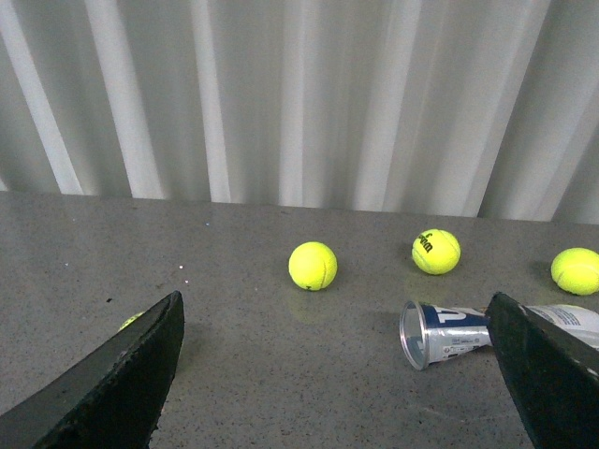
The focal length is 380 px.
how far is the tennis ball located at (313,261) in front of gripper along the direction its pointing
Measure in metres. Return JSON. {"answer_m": 0.334}
